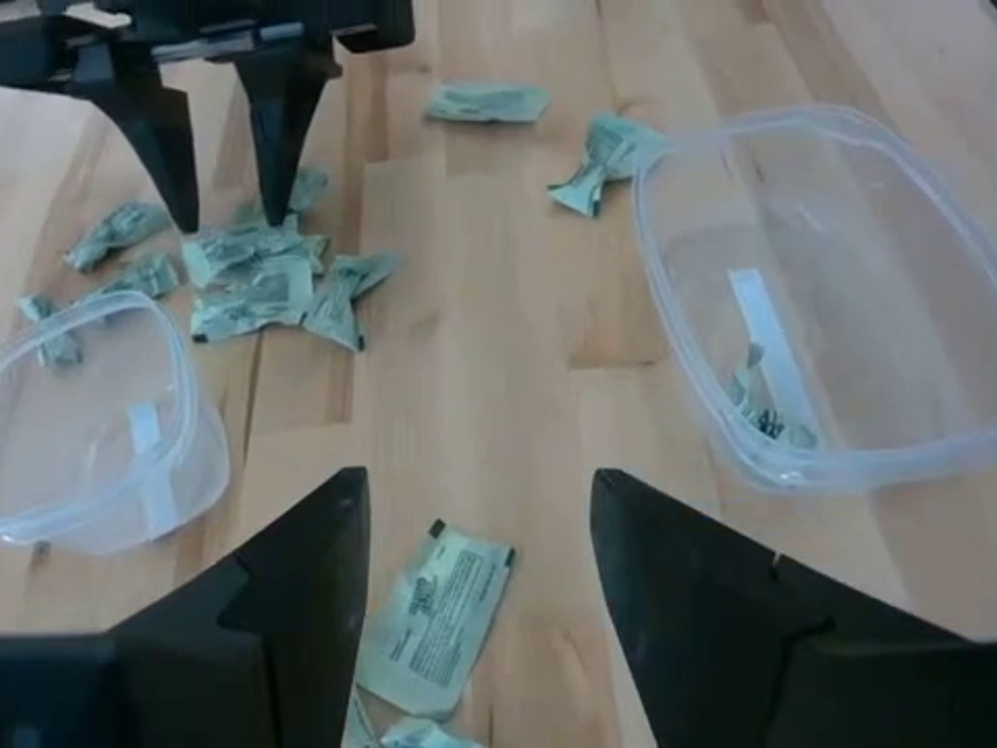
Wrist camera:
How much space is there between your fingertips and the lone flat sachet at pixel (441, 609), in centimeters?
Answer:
Distance is 12.6cm.
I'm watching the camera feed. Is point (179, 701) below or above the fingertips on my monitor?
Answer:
In the photo, point (179, 701) is below the fingertips.
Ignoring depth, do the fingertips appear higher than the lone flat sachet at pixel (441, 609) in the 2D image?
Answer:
Yes.
